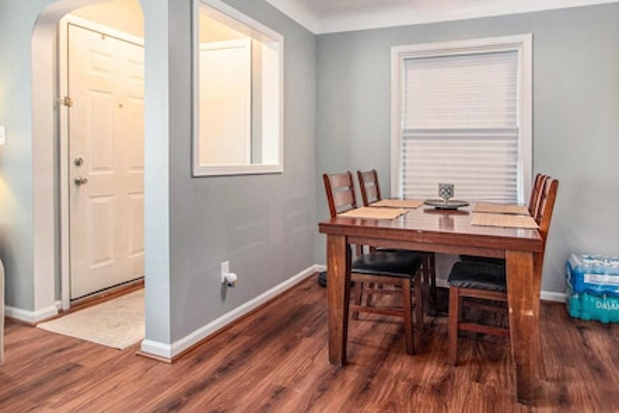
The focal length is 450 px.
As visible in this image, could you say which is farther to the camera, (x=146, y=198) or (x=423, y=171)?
(x=423, y=171)

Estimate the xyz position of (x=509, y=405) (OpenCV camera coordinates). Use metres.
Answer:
(0.86, 0.85, 1.97)

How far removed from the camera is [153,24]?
2.29m

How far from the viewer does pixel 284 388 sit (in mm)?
2125

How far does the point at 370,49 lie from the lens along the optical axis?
3818 mm

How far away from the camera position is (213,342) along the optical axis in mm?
2637

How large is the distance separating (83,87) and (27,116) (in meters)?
0.50

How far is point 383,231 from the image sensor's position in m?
2.16

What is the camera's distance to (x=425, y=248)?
83.6 inches

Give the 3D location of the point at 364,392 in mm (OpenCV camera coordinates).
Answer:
(251, 837, 2079)

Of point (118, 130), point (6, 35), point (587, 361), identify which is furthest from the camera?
point (118, 130)

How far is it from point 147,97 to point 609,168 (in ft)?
10.4

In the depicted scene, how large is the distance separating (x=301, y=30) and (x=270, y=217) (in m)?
1.64

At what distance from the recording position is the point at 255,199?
315 cm

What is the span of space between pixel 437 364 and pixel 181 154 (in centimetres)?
174

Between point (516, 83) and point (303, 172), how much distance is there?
73.6 inches

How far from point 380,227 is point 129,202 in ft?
7.62

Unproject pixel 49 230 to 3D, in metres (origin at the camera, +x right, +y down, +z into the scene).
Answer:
(-1.69, 0.15, 2.95)

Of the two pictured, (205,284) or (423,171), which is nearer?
(205,284)

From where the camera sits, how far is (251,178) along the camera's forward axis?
309cm

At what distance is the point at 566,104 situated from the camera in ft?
10.7

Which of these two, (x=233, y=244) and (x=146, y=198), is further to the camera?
(x=233, y=244)

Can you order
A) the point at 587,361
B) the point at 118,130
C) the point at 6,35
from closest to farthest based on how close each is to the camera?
the point at 587,361, the point at 6,35, the point at 118,130
